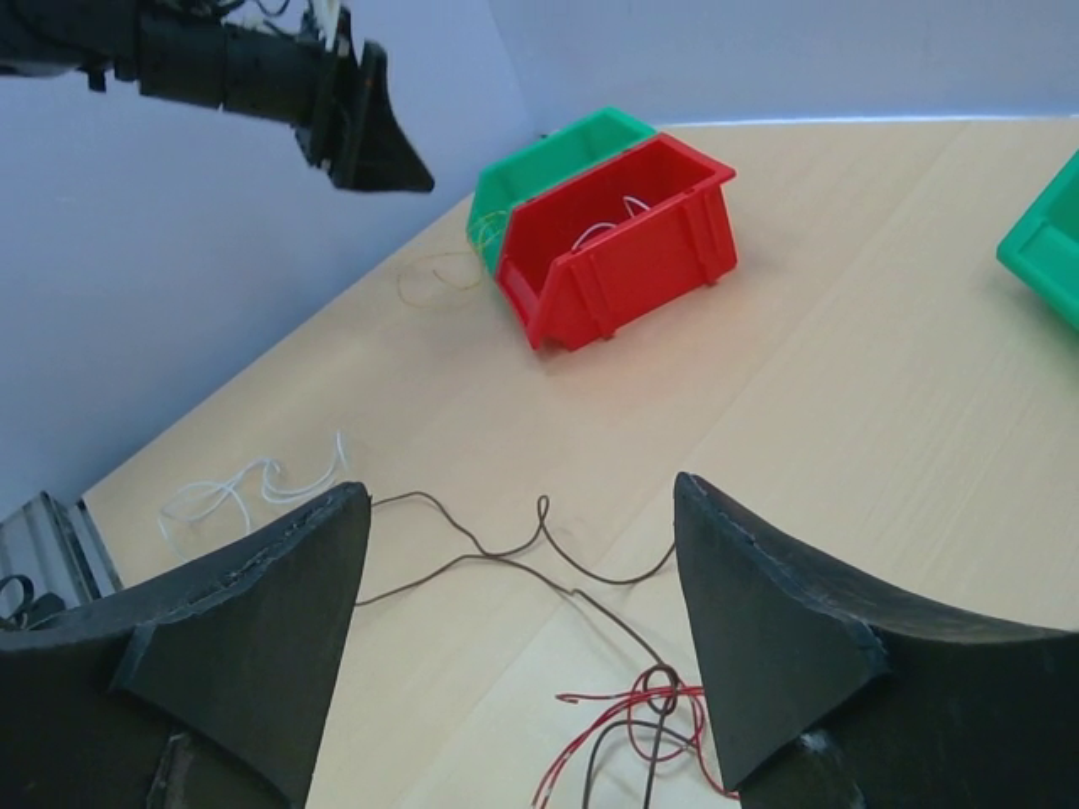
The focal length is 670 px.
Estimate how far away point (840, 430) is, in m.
0.359
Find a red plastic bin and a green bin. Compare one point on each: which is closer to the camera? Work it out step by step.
Red plastic bin: pixel (631, 235), depth ≈ 45.1 cm
Green bin: pixel (601, 135), depth ≈ 64.0 cm
Compare the depths: 45.1 < 64.0
Closer to the camera: red plastic bin
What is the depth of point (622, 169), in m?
0.540
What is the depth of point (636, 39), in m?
0.720
